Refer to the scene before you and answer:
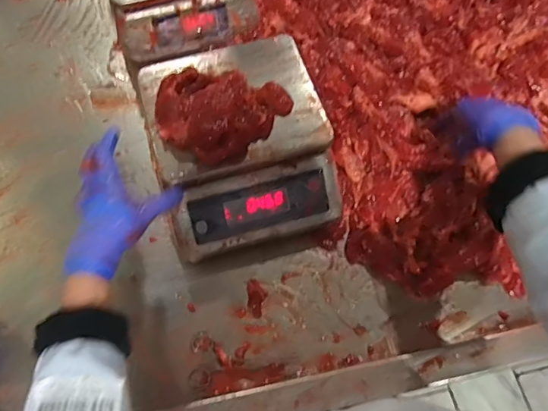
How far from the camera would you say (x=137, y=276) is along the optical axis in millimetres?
585

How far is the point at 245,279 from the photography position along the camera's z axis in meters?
0.590

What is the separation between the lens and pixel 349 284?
601mm

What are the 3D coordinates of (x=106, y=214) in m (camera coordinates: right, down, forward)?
(-0.168, 0.010, 0.428)

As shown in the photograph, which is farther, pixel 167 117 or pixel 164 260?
pixel 164 260

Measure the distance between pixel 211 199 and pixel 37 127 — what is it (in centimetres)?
34.3

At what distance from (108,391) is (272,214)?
31.1cm

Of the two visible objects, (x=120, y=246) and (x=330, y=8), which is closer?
(x=120, y=246)

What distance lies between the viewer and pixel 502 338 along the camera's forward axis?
1.740ft

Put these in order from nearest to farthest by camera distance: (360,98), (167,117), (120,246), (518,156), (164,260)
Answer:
(120,246), (518,156), (167,117), (164,260), (360,98)

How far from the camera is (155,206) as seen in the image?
18.00 inches

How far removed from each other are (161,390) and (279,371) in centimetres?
14.5

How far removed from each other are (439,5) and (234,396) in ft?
2.097

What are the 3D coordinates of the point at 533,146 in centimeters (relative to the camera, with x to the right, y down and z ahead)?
(25.8, -5.9, 46.8)

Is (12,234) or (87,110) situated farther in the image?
(87,110)

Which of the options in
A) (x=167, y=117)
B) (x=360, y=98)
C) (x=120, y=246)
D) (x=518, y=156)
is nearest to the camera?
(x=120, y=246)

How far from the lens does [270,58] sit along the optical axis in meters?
0.620

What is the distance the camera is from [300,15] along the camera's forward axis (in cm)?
74.9

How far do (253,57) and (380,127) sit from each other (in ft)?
0.684

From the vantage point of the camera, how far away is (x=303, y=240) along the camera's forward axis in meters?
0.615

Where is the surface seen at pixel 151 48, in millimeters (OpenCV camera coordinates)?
(-200, -254, 704)

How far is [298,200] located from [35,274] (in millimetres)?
376

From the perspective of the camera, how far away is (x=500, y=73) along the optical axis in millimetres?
667
